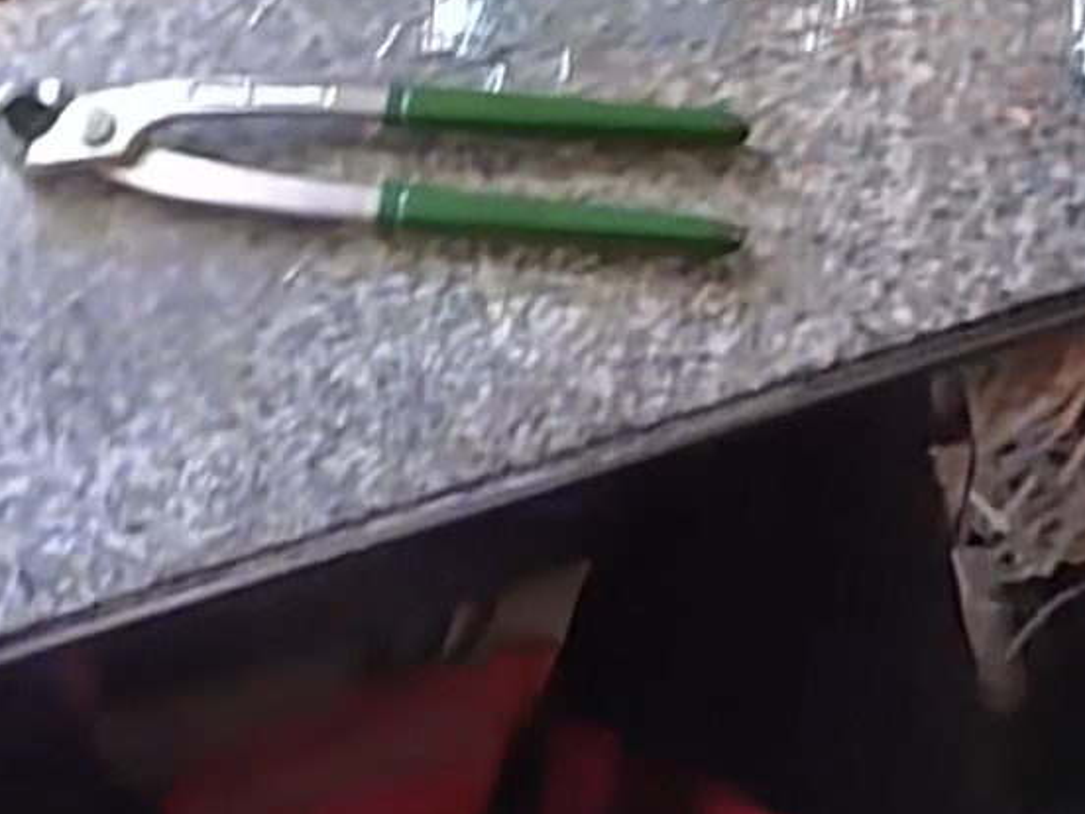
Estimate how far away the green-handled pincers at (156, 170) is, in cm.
40.4
